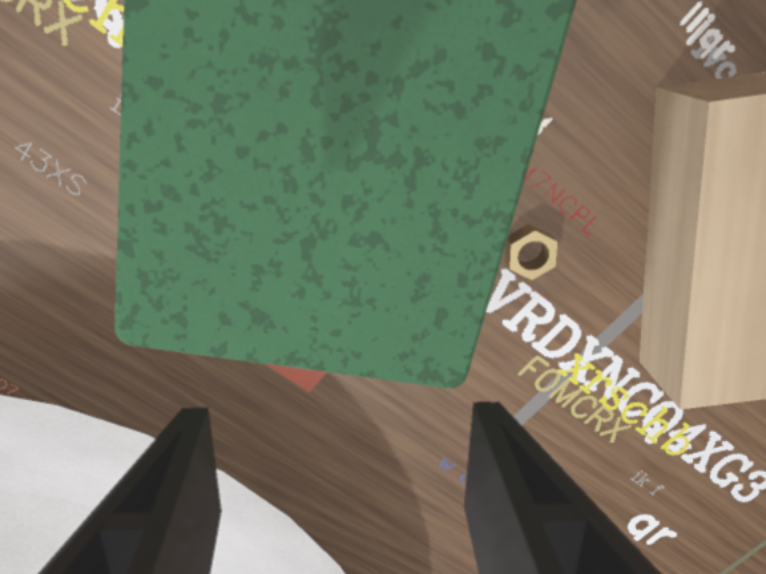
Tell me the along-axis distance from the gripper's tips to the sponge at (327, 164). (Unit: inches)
1.6 inches
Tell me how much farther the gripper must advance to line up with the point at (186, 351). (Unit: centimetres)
4.0 centimetres
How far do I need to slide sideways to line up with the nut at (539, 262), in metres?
0.043 metres right
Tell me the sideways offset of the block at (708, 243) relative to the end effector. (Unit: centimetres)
6.8 centimetres right
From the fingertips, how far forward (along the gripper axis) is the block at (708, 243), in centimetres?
4.6 centimetres
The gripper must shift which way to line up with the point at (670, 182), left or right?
right
